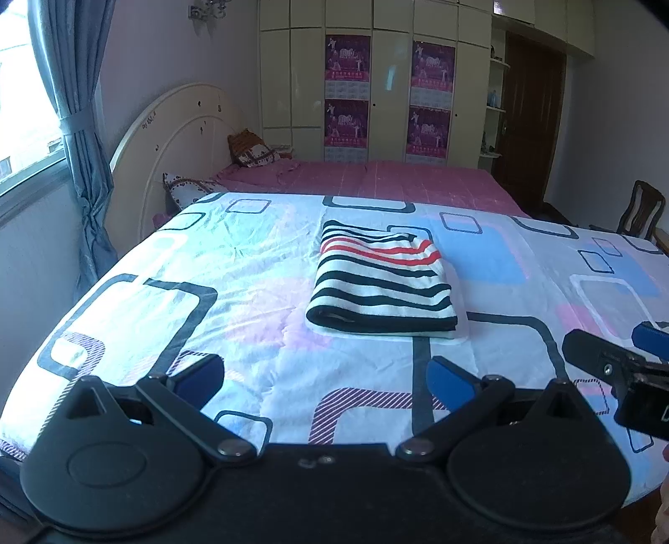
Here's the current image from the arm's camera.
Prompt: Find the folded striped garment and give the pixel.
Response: (383,280)

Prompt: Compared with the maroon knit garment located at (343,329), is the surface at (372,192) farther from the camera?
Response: I don't see a maroon knit garment.

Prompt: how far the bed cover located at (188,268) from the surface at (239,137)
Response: It comes to 1.77 meters.

